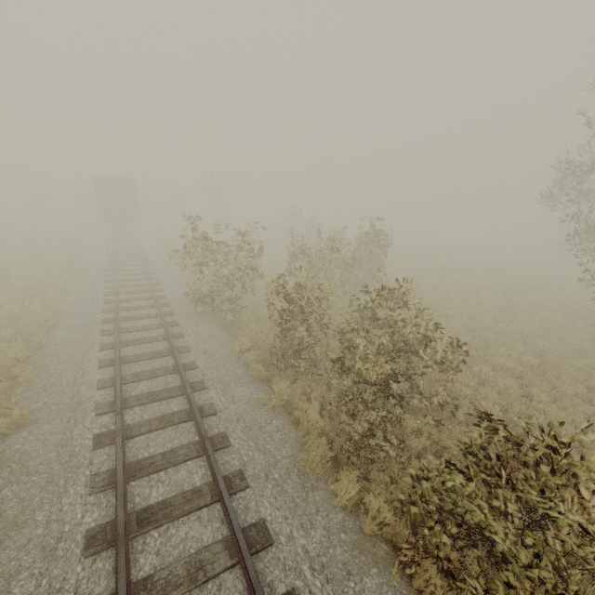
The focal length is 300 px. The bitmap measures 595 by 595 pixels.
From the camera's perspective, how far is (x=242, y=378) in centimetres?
879

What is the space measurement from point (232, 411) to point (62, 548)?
11.9 ft

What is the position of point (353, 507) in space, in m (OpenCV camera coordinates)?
(1.07, 4.01, 5.68)

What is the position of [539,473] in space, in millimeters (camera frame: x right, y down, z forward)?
(3245, 2361, 3986)

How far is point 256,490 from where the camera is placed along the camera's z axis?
17.8 feet

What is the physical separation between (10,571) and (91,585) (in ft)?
4.17

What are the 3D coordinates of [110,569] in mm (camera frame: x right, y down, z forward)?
(-2620, 3803, 4160)

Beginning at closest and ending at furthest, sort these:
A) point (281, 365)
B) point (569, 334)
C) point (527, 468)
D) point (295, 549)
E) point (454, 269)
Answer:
1. point (527, 468)
2. point (295, 549)
3. point (281, 365)
4. point (569, 334)
5. point (454, 269)

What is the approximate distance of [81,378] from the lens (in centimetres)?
804

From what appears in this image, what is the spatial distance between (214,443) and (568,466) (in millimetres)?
5793

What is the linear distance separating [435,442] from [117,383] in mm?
8336

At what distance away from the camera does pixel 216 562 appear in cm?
429

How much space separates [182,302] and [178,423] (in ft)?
26.5

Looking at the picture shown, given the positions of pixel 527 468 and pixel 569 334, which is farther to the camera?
pixel 569 334

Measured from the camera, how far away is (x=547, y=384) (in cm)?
1042

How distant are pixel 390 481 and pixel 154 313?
1010 cm

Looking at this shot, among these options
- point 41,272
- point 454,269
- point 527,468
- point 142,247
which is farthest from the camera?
point 454,269

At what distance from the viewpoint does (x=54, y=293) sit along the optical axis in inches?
559

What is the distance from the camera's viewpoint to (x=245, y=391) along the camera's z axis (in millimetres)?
8242

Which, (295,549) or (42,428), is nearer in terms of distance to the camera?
(295,549)

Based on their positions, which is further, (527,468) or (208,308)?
(208,308)

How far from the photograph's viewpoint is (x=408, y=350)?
322 inches

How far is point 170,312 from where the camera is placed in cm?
1221
